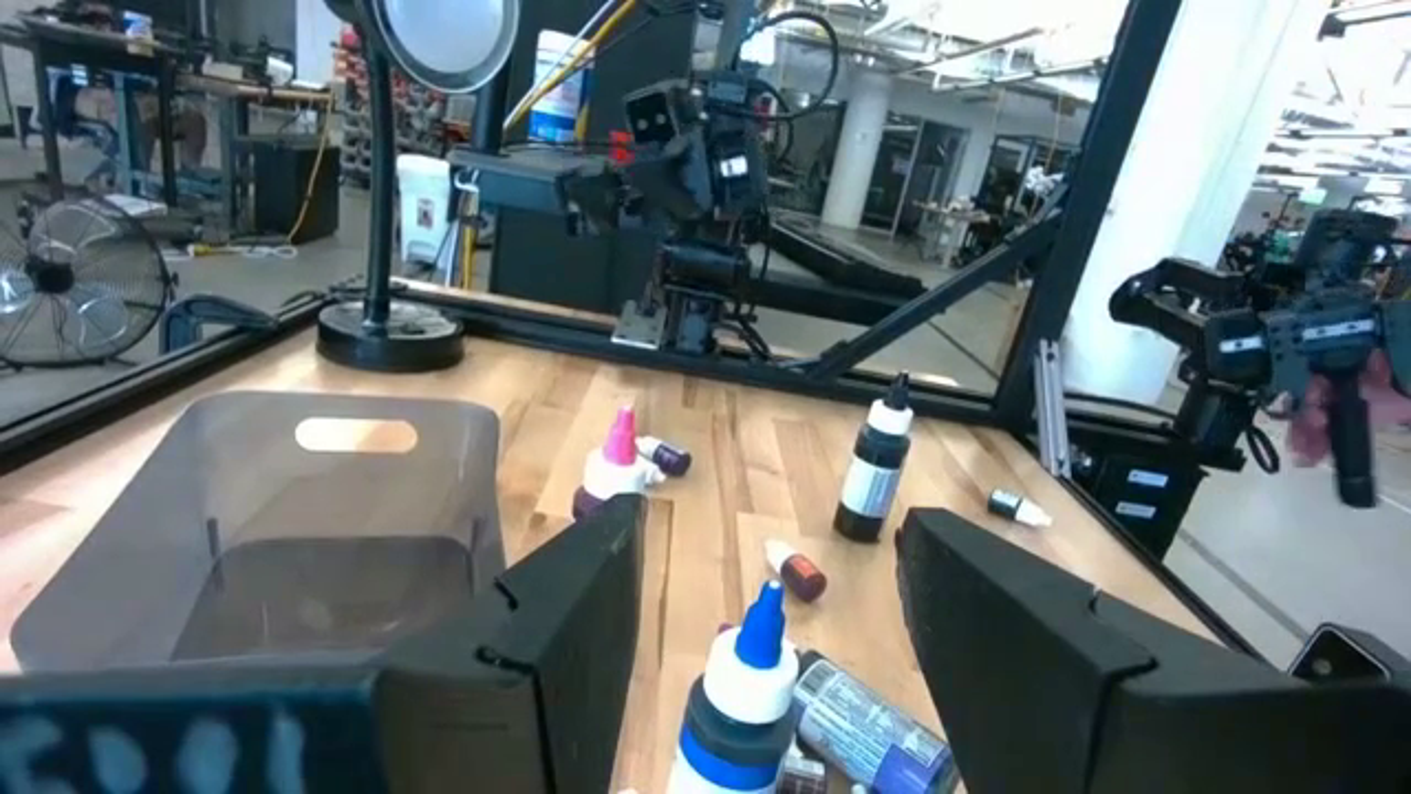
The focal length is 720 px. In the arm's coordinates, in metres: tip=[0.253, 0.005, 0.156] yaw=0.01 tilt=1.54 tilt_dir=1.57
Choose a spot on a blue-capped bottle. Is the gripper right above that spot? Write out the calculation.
Blue-capped bottle: at (746, 689)
Spot straight below the gripper: below the image
Error right in the image ≈ 0.020 m
Error up in the image ≈ 0.073 m
Image right, in the arm's axes = (cos(yaw), sin(yaw)) = (cos(0.01), sin(0.01)) = (1.000, 0.010)
Image up, in the arm's axes = (-sin(yaw), cos(yaw)) = (-0.010, 1.000)
Move = error right × image right + error up × image up = 0.020 × (1.000, 0.010) + 0.073 × (-0.010, 1.000) = (0.019, 0.073) m
New position = tip + move = (0.253, 0.005) + (0.019, 0.073) = (0.272, 0.078) m
Distance to move = √(0.019² + 0.073²) = 0.075 m
Lined up (within 0.02 m)? 0.075 ≥ 0.02, so no
